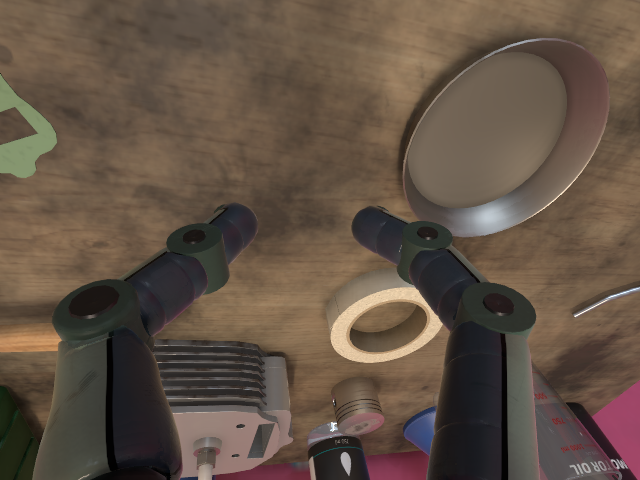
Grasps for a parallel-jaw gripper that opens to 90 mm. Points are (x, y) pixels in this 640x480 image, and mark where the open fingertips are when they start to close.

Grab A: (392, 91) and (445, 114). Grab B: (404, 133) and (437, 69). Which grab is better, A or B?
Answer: A

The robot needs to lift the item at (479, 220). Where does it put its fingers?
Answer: [[545, 83], [591, 35]]

